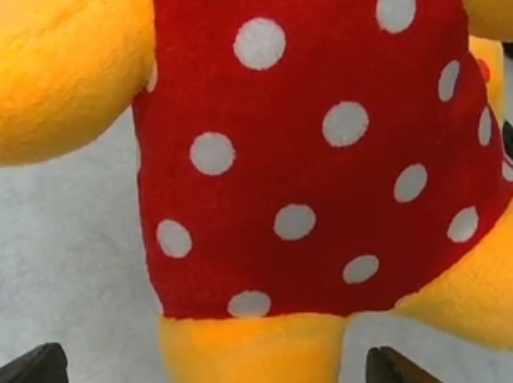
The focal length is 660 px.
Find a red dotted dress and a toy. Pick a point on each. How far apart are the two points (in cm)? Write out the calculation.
Red dotted dress: at (323, 165), depth ~ 11.5 cm
Toy: at (280, 22), depth ~ 10.4 cm
Gap across the image ~ 2.2 cm
Depth gap = 11.5 - 10.4 = 1.1 cm
Total distance = sqrt(gap across the image**2 + depth gap**2) = sqrt(2.2**2 + 1.1**2) = 2.5 cm
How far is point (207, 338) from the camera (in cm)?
12.9
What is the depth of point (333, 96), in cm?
10.9
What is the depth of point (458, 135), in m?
0.124
